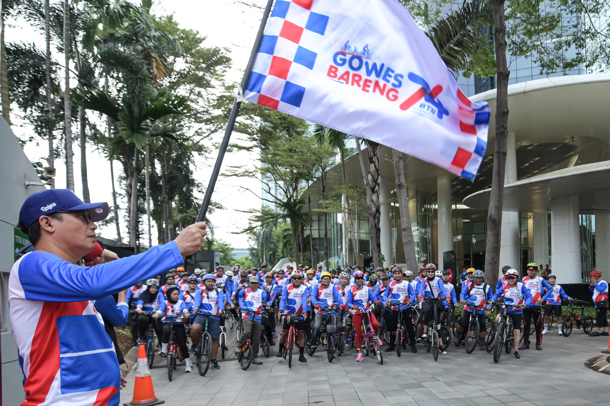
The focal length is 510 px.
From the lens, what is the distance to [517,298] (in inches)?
459

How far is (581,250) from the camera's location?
42875 mm

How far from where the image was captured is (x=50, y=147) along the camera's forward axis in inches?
555

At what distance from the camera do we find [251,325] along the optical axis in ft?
39.5

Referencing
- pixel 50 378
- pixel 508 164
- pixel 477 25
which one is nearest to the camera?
pixel 50 378

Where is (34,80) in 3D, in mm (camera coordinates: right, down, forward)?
(-7342, -3332, 13859)

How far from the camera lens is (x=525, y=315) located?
1268 centimetres

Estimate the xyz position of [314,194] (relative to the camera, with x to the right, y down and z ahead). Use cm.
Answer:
(73, -67, 4022)

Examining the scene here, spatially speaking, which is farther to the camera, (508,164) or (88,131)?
(508,164)

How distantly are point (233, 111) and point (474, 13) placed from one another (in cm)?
1429

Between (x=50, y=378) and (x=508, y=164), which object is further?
(x=508, y=164)

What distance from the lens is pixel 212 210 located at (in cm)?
3631

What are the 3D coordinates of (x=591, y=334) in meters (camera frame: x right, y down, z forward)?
(8.66, 4.00, 15.48)

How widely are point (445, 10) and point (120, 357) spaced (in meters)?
30.9

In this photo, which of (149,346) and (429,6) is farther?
(429,6)

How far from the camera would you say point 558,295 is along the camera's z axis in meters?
15.1

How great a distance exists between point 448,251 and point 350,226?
20.3m

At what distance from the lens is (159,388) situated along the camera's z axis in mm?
9836

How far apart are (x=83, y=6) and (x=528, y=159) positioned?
31249 mm

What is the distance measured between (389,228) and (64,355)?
1457 inches

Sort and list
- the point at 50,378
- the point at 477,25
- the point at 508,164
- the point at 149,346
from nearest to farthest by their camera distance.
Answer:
the point at 50,378 < the point at 149,346 < the point at 477,25 < the point at 508,164

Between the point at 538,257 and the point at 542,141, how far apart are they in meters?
7.83

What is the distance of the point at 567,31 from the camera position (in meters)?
14.6
